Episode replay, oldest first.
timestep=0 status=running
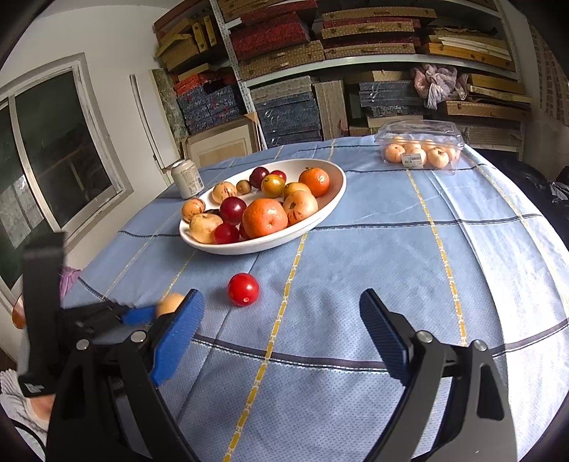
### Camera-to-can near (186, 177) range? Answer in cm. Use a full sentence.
The depth of the can near (186, 177) is 47.7 centimetres.

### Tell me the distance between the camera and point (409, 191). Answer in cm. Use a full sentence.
From where the picture was taken, point (409, 191) is about 28.5 centimetres away.

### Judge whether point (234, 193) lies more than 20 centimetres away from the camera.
yep

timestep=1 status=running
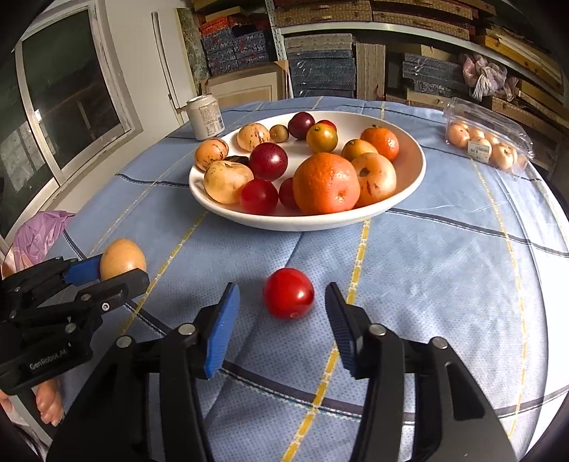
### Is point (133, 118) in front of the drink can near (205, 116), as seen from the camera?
nope

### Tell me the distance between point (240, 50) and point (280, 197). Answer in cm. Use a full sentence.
The distance separating point (240, 50) and point (280, 197) is roughly 153.1 centimetres.

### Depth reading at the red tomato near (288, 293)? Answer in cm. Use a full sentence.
The z-distance from the camera to the red tomato near (288, 293) is 11.8 centimetres.

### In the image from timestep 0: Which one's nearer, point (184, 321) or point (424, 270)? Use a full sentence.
From the camera's viewpoint, the closer of point (184, 321) and point (424, 270) is point (184, 321).

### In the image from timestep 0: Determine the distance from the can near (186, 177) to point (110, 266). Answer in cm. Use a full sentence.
Measured point to point, the can near (186, 177) and point (110, 266) are 27.3 centimetres apart.

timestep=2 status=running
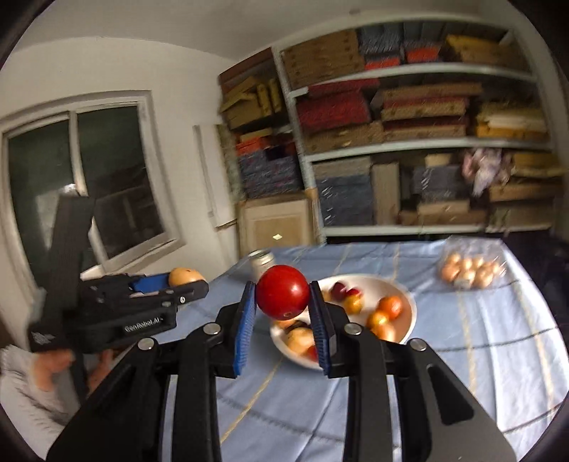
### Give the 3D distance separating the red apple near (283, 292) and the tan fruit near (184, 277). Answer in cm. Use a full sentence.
From the red apple near (283, 292) to the tan fruit near (184, 277) it is 13.6 centimetres.

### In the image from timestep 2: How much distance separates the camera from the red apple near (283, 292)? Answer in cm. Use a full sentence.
Looking through the camera, the red apple near (283, 292) is about 11.0 centimetres away.

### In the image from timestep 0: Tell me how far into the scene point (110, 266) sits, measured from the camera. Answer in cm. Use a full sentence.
Along the camera's viewing axis, point (110, 266) is 34.7 centimetres out.

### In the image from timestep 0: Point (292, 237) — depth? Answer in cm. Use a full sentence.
The z-distance from the camera to point (292, 237) is 23.5 centimetres.

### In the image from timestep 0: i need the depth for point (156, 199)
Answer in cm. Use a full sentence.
The range from the camera to point (156, 199) is 57.8 centimetres.

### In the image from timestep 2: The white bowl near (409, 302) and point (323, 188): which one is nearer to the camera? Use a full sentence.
Between the white bowl near (409, 302) and point (323, 188), the one closer to the camera is the white bowl near (409, 302).

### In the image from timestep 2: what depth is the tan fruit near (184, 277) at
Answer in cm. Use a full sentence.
The distance between the lens and the tan fruit near (184, 277) is 20.3 centimetres.

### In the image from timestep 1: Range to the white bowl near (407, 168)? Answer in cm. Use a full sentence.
The estimated depth of the white bowl near (407, 168) from the camera is 18.3 centimetres.

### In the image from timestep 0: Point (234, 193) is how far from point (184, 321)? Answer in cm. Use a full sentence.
Point (184, 321) and point (234, 193) sit about 31.7 centimetres from each other.

